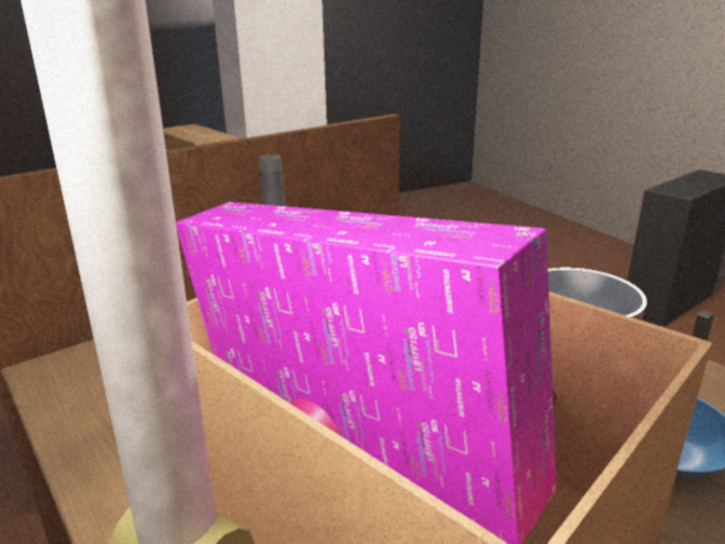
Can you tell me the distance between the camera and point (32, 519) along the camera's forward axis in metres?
1.739

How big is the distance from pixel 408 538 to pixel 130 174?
0.269m

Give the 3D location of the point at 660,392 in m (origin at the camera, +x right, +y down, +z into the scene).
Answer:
(0.269, 0.109, 0.529)

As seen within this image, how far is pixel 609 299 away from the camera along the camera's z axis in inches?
36.21

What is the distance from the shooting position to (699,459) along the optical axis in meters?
0.669

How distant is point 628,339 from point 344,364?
0.283m

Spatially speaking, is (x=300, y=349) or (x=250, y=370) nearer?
(x=300, y=349)

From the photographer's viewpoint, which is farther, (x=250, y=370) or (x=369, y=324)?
(x=250, y=370)

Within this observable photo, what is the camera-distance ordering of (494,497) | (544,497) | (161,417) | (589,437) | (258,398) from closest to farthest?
1. (161,417)
2. (494,497)
3. (544,497)
4. (258,398)
5. (589,437)

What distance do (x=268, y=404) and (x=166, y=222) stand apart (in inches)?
8.22

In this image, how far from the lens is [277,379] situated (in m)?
0.480

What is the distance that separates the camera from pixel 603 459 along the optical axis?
1.942 ft

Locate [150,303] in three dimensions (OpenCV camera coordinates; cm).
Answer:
(-9.8, 1.5, 26.4)

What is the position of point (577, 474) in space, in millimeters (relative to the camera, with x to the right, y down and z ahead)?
(229, 215, 620)

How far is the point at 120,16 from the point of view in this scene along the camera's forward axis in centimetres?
22.0

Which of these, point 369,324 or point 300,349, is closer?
point 369,324

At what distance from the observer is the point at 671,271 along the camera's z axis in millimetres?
2637

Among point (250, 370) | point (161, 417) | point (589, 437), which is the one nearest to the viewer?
point (161, 417)

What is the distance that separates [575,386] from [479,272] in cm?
34.1

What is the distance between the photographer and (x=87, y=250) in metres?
0.250

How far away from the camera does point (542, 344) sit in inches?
13.98

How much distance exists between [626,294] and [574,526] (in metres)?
0.645

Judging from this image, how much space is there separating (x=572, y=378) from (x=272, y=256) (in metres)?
0.345
